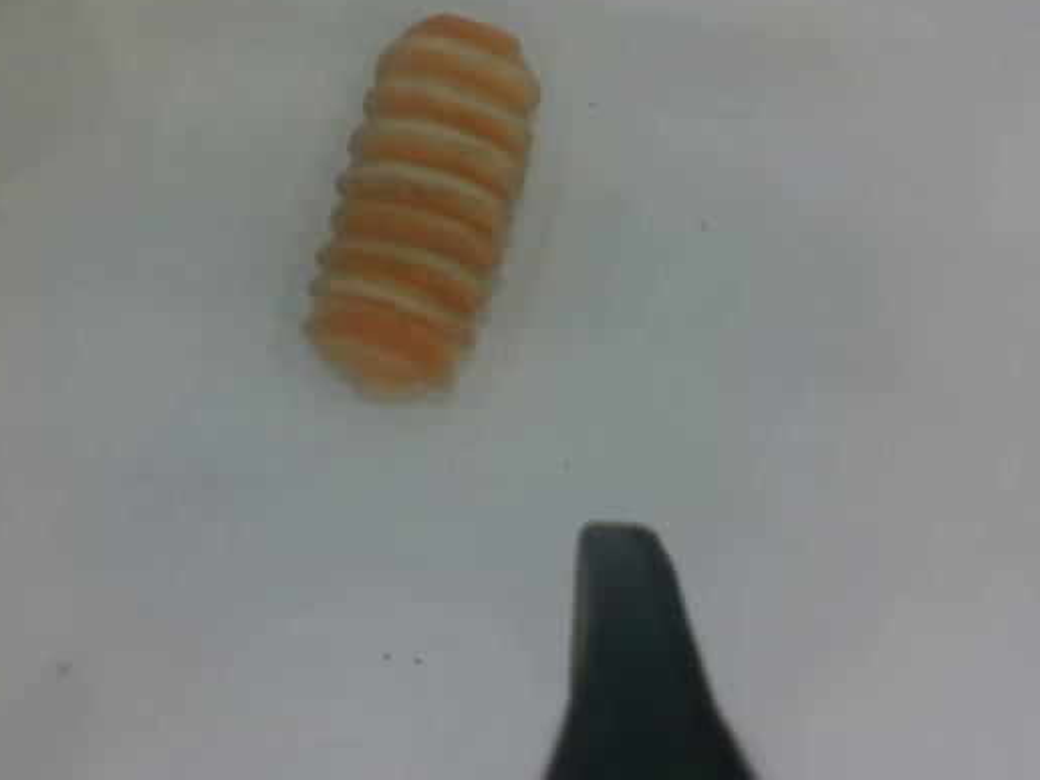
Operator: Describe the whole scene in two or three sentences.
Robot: A single ridged, orange-and-cream striped object, resembling a piece of bread or a pastry, lies on a plain pale grey surface scattered with a few tiny dark specks. A blurry dark finger-like shape, probably part of the gripper, reaches in from the bottom edge. The rest of the surface is empty.
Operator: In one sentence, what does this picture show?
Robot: It shows a striped orange-and-cream object that looks like bread on a pale surface, with a dark gripper finger poking in from below.
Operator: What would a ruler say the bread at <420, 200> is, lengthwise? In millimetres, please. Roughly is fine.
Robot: 145
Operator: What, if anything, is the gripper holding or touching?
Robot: The gripper doesn't appear to be holding or touching anything.
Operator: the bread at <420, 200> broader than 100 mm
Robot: No.
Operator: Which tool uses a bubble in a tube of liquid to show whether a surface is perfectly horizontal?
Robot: A spirit level does this.
